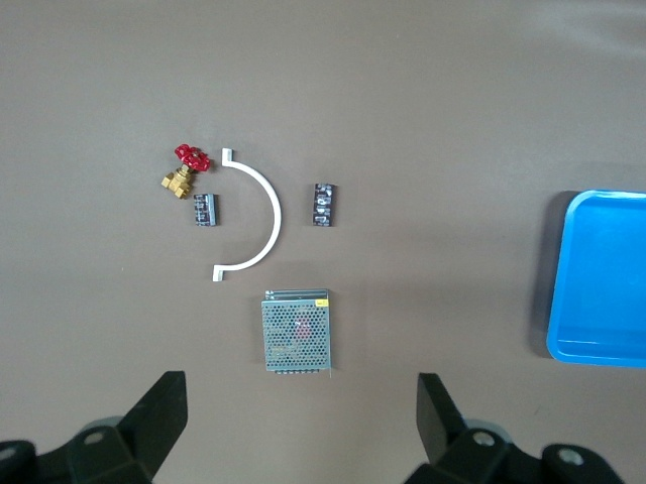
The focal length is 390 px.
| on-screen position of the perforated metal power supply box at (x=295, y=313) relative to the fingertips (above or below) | above |
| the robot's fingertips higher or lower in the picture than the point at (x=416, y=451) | higher |
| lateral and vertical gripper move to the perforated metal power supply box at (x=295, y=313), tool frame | left: 0.036 m, down: 0.073 m |
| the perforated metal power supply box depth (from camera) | 0.578 m |
